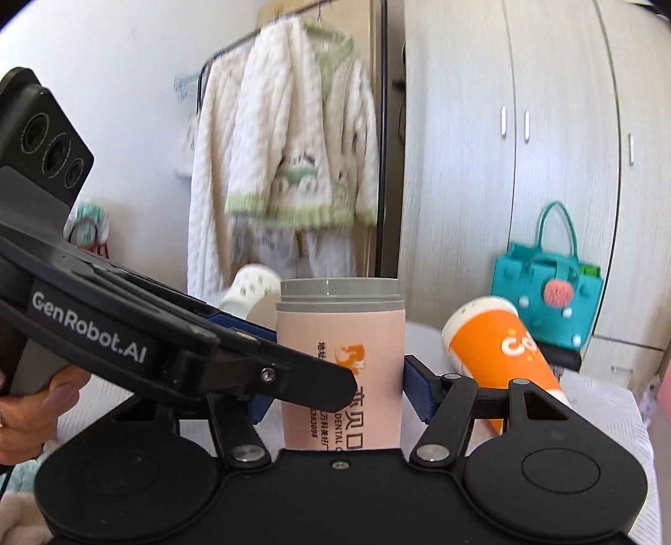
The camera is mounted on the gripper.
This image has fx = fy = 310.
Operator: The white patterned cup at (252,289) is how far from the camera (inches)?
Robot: 14.1
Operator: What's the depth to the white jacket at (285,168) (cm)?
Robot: 73.6
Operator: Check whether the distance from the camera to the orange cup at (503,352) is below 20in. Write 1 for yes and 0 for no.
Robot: 1
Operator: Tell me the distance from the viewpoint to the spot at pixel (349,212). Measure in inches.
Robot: 34.4
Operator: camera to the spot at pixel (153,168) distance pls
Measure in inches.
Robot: 44.7
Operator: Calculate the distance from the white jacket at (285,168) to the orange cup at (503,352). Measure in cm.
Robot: 68.3
